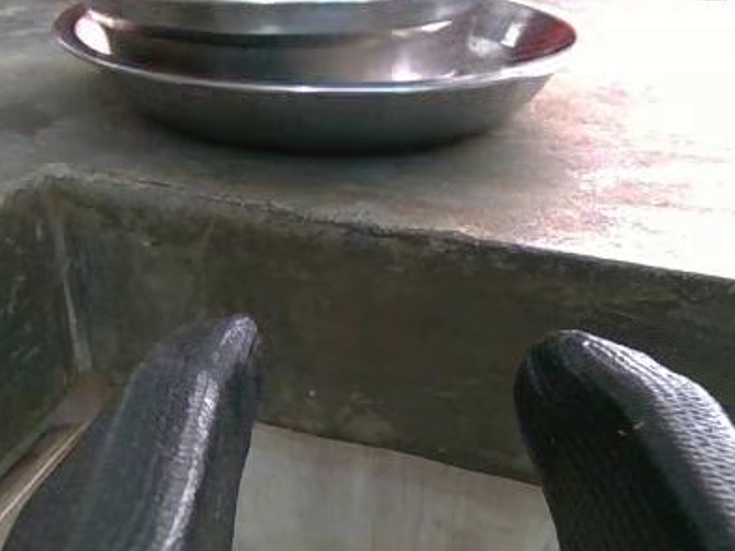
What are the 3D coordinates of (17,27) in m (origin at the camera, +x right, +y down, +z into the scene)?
(-0.180, -0.128, 0.383)

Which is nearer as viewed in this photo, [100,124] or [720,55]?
[100,124]

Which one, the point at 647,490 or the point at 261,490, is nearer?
the point at 647,490

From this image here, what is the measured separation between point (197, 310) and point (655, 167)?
0.481 feet

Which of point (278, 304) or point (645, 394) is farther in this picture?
point (278, 304)

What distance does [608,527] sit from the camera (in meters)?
0.08

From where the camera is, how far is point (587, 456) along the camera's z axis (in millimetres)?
83

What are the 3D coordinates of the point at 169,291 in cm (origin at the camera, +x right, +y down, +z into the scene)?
(-5.8, 0.5, 22.1)

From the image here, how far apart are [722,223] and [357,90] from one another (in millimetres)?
102

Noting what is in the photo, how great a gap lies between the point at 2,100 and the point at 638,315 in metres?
0.23

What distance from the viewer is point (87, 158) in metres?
0.23

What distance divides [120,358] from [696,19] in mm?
399

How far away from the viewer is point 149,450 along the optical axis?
0.214 feet

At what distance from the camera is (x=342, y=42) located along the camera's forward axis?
208 mm

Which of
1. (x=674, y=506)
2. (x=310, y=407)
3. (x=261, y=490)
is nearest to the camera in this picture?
(x=674, y=506)

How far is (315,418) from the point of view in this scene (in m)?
0.23

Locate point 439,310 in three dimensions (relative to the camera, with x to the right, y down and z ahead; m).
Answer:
(0.019, 0.009, 0.199)

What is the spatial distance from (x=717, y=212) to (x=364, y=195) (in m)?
0.10

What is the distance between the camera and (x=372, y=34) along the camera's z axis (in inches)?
8.25

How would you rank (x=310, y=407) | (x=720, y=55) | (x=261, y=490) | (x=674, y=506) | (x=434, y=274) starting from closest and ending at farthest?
(x=674, y=506)
(x=434, y=274)
(x=310, y=407)
(x=261, y=490)
(x=720, y=55)

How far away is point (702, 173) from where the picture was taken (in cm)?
23.5

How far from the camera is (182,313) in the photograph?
0.22 meters
